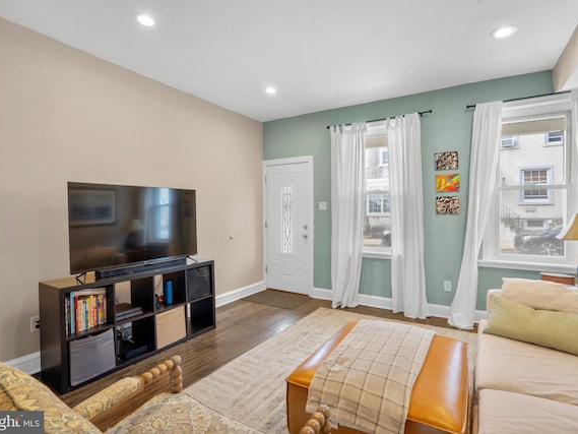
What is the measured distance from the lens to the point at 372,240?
422cm

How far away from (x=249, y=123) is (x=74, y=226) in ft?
10.0

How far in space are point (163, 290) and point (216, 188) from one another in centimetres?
161

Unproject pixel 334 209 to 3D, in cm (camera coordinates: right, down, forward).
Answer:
(66, -10, 430)

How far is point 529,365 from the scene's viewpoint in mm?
1674

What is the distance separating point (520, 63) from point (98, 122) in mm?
4221

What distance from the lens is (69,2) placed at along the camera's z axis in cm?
218

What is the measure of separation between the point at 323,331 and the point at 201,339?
4.26 ft

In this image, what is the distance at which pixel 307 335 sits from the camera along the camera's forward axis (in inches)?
126

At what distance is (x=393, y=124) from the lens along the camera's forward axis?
384 centimetres

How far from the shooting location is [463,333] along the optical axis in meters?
3.17

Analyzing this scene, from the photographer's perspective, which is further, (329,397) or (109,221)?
(109,221)

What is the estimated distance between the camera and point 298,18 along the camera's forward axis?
232 cm

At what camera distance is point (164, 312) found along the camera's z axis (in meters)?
2.94

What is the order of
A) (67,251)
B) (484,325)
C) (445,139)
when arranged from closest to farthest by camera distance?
(484,325), (67,251), (445,139)

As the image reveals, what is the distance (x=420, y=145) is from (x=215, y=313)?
3296mm

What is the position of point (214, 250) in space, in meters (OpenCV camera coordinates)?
(-1.02, 0.47, 4.21)

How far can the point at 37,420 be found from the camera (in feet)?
2.43

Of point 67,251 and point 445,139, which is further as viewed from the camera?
point 445,139

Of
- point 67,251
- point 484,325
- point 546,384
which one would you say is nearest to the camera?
point 546,384

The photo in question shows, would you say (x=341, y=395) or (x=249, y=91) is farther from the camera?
(x=249, y=91)

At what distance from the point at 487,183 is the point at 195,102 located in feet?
12.0

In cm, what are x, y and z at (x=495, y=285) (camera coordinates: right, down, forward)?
(237, 78, 337)
